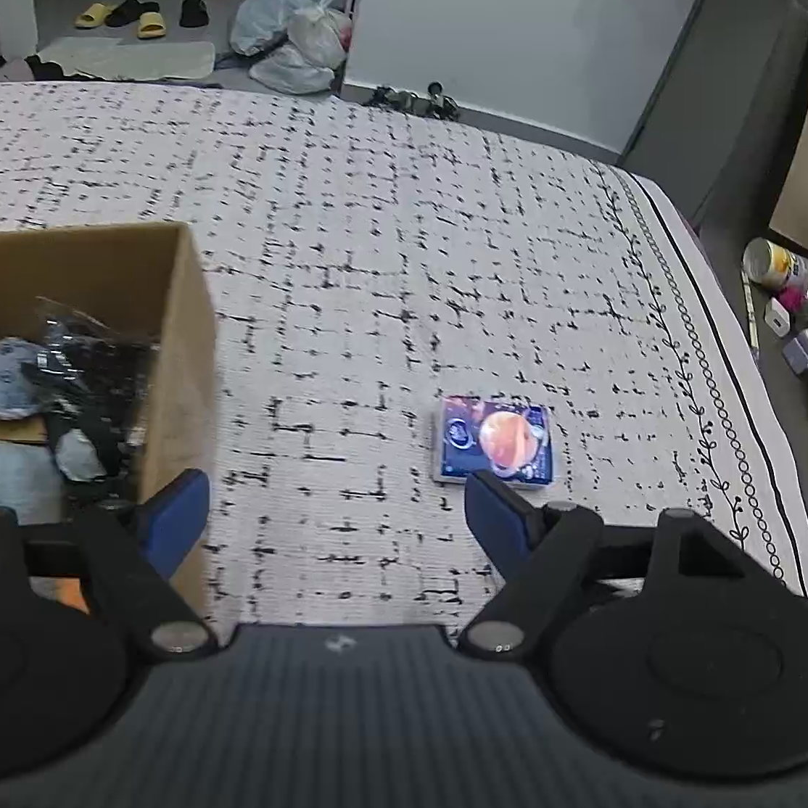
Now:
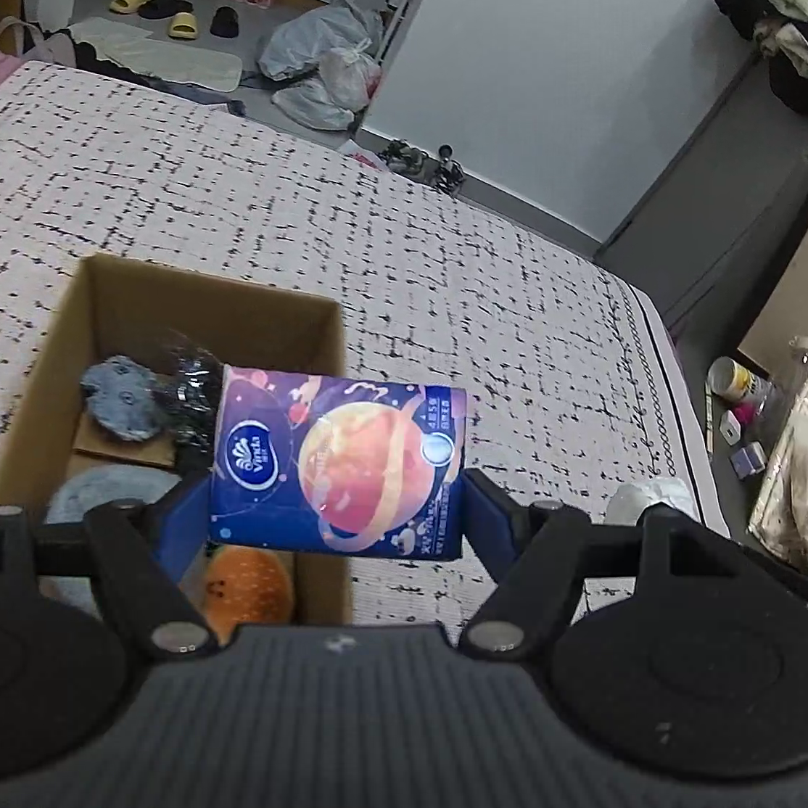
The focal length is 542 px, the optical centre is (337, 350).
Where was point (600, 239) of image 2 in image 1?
[617, 150]
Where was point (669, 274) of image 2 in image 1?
[692, 171]
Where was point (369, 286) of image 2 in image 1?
[300, 218]
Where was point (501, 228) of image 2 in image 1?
[464, 134]
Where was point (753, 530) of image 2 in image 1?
out of view
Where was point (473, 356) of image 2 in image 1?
[431, 272]
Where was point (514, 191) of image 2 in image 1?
[516, 116]
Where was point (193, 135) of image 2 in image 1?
[113, 112]
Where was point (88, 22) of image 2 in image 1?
[57, 43]
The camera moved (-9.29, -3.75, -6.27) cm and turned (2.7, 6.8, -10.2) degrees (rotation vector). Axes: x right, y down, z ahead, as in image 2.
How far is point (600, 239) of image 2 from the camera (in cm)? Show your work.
Same point in image 1: (617, 150)
Lens distortion: too large to triangulate
Depth by eye ≈ 168.0 cm
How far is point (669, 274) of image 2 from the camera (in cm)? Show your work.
Same point in image 1: (692, 171)
Lens distortion: too large to triangulate
Depth by eye ≈ 131.6 cm
